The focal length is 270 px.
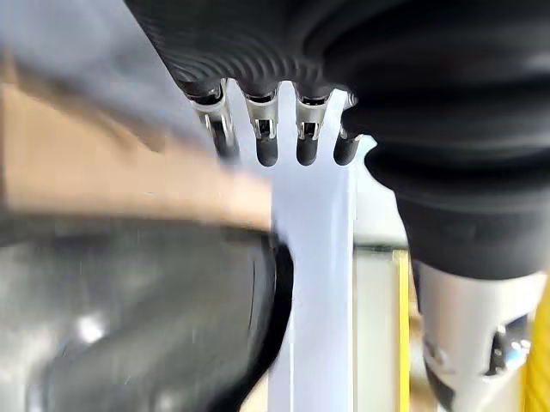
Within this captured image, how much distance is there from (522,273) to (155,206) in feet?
0.446

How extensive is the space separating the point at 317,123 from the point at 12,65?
15.4 cm

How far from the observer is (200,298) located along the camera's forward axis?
13.6cm

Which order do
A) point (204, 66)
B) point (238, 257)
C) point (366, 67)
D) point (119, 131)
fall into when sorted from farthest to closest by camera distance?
point (238, 257) → point (119, 131) → point (204, 66) → point (366, 67)

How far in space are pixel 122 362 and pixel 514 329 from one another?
14.1 cm

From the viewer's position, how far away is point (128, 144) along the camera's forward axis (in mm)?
125

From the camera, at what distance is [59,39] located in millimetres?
145

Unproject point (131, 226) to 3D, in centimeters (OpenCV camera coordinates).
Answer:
(-6.6, 0.2, 12.0)

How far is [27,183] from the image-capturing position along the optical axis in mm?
97

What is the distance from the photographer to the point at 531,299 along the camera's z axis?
0.068 meters

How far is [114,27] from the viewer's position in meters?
0.164

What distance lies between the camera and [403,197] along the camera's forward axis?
2.79 inches

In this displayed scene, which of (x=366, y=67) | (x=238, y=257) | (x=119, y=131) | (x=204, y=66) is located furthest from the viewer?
(x=238, y=257)

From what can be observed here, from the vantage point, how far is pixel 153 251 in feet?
0.397

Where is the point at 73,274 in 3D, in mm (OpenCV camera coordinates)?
(-81, 21, 106)

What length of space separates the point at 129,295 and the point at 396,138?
0.392 ft

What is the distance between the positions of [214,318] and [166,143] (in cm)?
9.5

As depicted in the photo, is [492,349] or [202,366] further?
[202,366]

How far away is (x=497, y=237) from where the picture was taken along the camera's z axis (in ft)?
0.198

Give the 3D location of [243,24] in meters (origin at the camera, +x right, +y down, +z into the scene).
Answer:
(-0.008, -0.045, 0.061)

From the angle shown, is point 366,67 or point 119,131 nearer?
point 366,67

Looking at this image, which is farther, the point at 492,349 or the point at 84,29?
the point at 84,29

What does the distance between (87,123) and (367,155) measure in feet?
0.375
